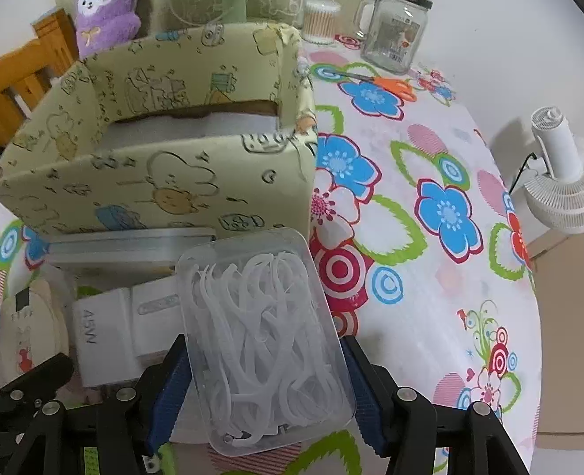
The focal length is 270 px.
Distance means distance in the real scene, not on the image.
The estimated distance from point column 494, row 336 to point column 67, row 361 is 30.4 cm.
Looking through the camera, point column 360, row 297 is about 17.7 cm away.
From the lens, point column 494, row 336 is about 17.2 cm away.
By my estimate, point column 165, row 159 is 9.8 cm from the camera.
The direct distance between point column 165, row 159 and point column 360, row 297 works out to 14.4 cm.
